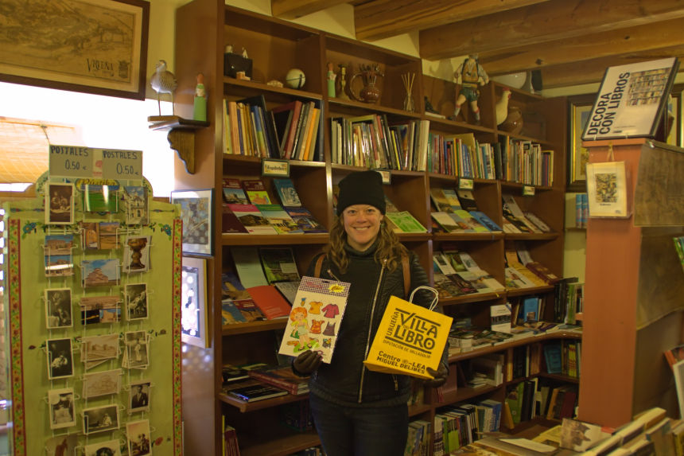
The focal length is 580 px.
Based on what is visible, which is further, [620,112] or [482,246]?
[482,246]

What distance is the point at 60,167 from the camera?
6.45ft

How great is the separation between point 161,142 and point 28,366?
131cm

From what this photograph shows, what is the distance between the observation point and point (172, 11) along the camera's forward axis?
2.76 metres

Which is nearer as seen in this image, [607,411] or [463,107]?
[607,411]

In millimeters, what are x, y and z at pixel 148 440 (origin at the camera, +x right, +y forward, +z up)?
(-706, 2125, -774)

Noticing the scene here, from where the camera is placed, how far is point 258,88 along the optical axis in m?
2.74

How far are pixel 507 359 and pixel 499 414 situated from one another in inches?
14.6

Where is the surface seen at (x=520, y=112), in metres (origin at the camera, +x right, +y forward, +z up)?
(1.44, 4.71, 0.93)

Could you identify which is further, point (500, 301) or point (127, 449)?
point (500, 301)

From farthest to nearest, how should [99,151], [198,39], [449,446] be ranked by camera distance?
[449,446] > [198,39] > [99,151]

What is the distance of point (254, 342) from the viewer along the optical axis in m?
2.98

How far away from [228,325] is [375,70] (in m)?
1.79

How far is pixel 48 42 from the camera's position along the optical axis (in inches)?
93.0

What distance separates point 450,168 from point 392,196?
0.44 m

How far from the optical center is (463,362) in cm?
401

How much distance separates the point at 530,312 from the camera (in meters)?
4.43

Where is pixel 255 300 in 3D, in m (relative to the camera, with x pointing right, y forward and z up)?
(-0.41, 2.76, -0.34)

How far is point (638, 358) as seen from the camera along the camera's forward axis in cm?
172

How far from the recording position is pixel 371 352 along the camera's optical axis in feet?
6.28

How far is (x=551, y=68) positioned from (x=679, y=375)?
11.3 feet

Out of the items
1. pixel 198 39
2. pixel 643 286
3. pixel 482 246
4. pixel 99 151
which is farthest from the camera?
pixel 482 246

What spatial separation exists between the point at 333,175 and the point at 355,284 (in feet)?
4.45
